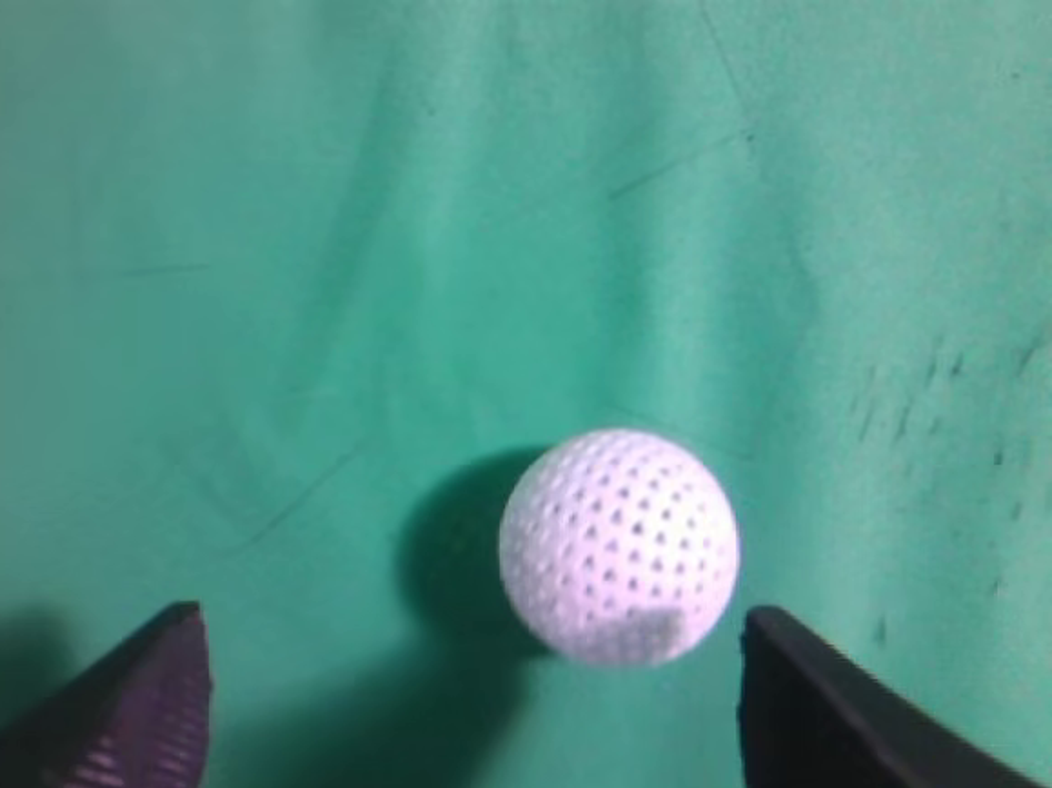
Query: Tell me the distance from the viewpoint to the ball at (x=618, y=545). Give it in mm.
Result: Roughly 143 mm.
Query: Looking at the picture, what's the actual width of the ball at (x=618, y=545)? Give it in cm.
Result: Something like 4.1 cm.
